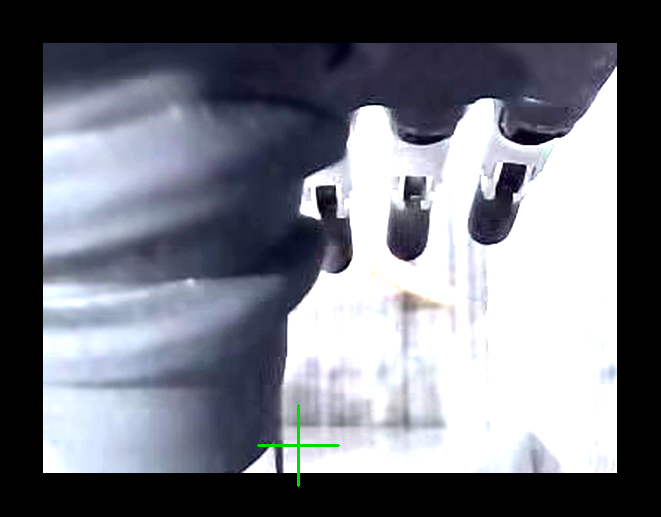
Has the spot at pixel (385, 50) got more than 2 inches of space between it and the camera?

Yes.

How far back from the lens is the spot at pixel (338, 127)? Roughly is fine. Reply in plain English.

Somewhere near 3 inches.

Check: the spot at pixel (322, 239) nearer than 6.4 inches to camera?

Yes.

